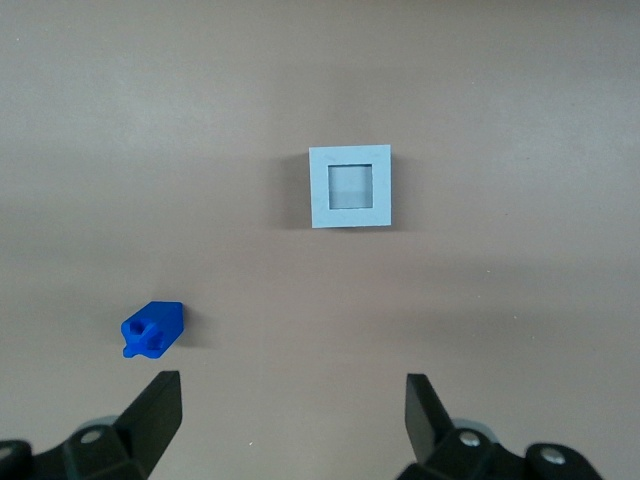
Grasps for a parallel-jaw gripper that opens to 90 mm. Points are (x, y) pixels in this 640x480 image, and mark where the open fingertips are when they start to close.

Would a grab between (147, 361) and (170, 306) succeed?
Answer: Yes

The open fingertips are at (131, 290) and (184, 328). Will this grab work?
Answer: No

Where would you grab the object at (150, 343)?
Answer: [[131, 307], [163, 360]]

